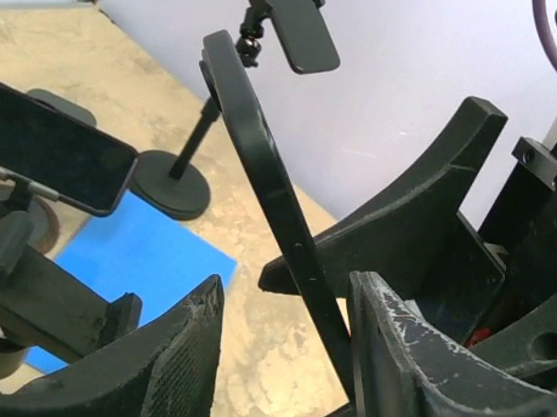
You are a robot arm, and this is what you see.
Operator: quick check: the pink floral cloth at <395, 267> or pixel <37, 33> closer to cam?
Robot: not visible
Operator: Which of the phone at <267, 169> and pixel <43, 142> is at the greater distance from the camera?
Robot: pixel <43, 142>
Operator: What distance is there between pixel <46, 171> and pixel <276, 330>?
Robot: 30 cm
